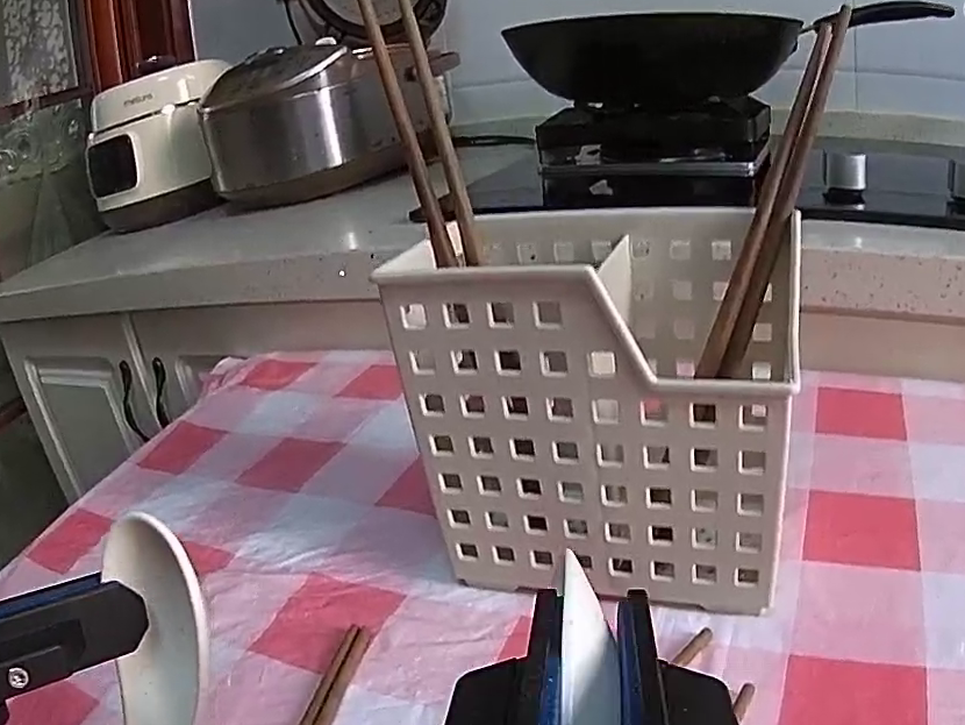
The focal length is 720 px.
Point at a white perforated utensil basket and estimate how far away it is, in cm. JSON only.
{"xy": [562, 413], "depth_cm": 26.0}
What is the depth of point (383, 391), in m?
0.512
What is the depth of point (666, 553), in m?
0.280
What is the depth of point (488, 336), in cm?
24.8
